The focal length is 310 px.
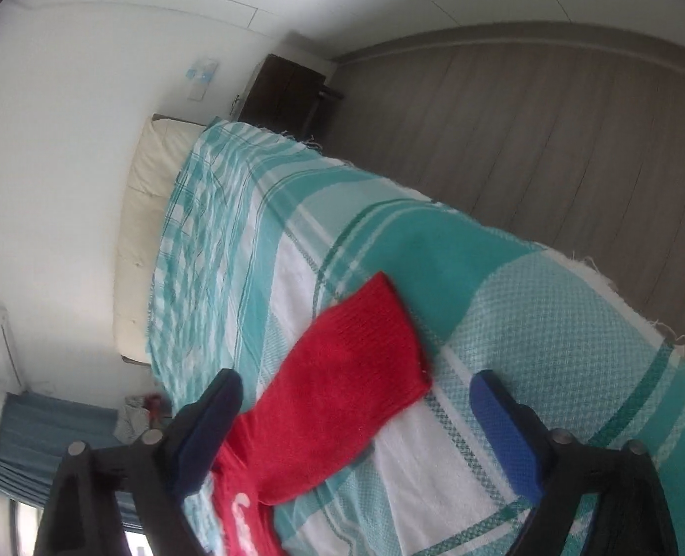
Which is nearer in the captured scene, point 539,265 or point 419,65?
point 539,265

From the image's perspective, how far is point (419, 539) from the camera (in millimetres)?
121

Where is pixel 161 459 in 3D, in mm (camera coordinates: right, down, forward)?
(-49, 48, 61)

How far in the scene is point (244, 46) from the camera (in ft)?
4.411

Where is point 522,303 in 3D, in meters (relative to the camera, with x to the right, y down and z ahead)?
(0.072, 0.010, 0.108)

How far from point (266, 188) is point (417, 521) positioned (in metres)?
0.356

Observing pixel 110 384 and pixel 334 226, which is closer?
pixel 334 226

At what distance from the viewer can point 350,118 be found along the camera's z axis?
4.364ft

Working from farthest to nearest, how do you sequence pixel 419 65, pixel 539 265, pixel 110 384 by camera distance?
pixel 110 384 → pixel 419 65 → pixel 539 265

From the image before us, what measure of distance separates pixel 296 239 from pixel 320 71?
5.961 feet

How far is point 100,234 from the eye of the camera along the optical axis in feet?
4.817

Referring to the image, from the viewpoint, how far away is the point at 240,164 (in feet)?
2.205

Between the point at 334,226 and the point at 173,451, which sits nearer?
the point at 173,451

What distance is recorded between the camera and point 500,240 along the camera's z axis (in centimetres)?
12.8

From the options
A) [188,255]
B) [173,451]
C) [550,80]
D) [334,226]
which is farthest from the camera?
[188,255]

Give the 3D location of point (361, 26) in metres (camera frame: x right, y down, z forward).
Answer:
(0.070, -1.071, 0.970)

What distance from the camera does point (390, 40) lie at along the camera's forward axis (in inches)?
39.70

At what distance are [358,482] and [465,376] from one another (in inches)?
4.93

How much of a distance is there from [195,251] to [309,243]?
3.752 feet

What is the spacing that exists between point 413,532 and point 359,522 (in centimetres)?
6.3

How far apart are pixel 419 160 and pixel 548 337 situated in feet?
3.031

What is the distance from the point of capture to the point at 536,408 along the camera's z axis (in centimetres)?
9.1

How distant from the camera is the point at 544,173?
0.558m
